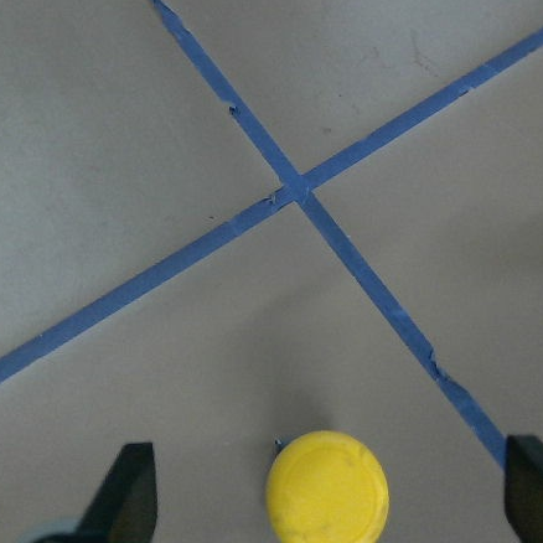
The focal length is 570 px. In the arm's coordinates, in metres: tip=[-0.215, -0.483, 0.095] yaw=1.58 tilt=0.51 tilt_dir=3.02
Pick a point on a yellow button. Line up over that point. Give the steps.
Yellow button: at (344, 467)
Where the gripper would land: (304, 467)
Offset right in the image ≈ 0.015 m
Offset up in the image ≈ 0.000 m
Image right, in the arm's axes = (cos(yaw), sin(yaw)) = (cos(1.58), sin(1.58)) = (-0.009, 1.000)
Image up, in the arm's axes = (-sin(yaw), cos(yaw)) = (-1.000, -0.009)
Move = offset right × image right + offset up × image up = 0.015 × (-0.009, 1.000) + 0.000 × (-1.000, -0.009) = (0.000, 0.015) m
Target = tip + move = (-0.215, -0.483) + (0.000, 0.015) = (-0.215, -0.468) m
Distance to move = √(0.000² + 0.015²) = 0.015 m
Lined up to begin with (within 0.02 m)? 0.015 < 0.02, so yes
